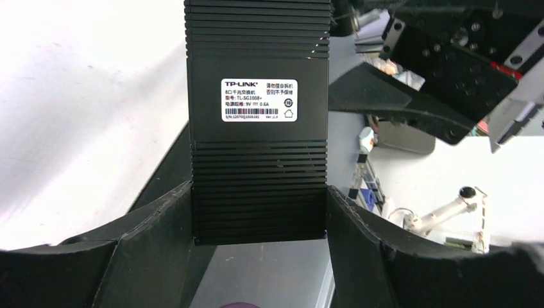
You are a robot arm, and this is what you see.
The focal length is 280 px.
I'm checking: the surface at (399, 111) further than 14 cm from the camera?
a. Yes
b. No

a

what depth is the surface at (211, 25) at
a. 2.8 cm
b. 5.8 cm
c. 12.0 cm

c

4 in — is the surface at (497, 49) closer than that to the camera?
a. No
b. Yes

a

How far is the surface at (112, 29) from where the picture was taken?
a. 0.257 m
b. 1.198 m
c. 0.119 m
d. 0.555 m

a

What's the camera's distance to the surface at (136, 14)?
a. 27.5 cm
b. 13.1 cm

a

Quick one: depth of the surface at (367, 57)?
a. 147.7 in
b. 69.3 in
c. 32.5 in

c

